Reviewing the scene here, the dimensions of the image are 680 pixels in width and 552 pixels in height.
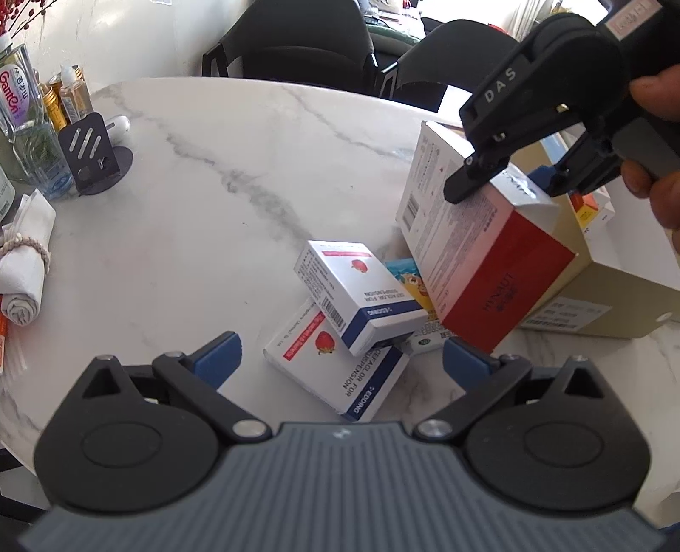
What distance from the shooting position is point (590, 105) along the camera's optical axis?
93 millimetres

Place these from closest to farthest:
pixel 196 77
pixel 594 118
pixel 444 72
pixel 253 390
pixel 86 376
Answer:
pixel 86 376, pixel 594 118, pixel 253 390, pixel 196 77, pixel 444 72

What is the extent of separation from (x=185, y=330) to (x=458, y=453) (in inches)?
9.03

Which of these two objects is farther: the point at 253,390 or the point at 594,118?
the point at 253,390

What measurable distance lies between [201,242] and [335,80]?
989mm

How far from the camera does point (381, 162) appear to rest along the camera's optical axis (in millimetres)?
360

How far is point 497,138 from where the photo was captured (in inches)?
5.02

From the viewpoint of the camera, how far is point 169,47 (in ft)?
1.874

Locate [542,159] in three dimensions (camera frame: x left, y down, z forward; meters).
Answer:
(-0.185, -0.095, 0.239)

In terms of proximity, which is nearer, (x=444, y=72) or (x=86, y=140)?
(x=86, y=140)

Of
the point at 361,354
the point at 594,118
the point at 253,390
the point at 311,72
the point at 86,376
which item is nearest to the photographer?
the point at 86,376

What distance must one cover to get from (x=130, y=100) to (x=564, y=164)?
578 mm

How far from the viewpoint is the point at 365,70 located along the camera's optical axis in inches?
31.58

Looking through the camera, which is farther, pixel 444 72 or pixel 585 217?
pixel 444 72

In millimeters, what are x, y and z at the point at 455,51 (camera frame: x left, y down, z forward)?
(-352, -656, 775)

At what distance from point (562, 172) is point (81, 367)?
388 millimetres

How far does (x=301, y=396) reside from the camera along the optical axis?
214mm

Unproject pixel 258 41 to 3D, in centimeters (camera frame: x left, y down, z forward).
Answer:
(28.8, -76.7, 87.3)

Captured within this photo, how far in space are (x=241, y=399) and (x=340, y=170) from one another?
0.254 metres

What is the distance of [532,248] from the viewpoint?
144mm

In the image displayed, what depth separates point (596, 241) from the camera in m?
0.345

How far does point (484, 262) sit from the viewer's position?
0.164 metres

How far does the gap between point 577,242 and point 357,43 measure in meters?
0.957
